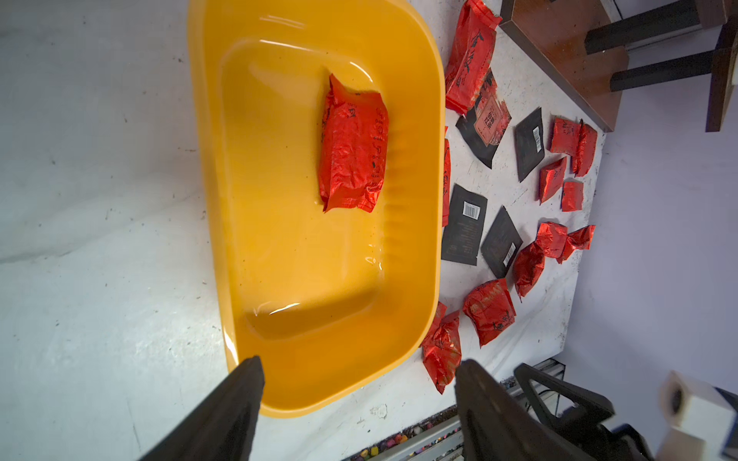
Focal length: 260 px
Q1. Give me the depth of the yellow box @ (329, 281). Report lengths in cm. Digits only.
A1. 23.4

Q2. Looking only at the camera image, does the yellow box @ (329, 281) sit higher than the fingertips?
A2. yes

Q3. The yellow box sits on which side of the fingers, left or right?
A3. left

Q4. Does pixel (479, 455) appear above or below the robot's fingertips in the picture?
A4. below

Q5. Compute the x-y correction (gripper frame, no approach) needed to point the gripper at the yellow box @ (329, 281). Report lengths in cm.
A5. left by 3.0; down by 5.8

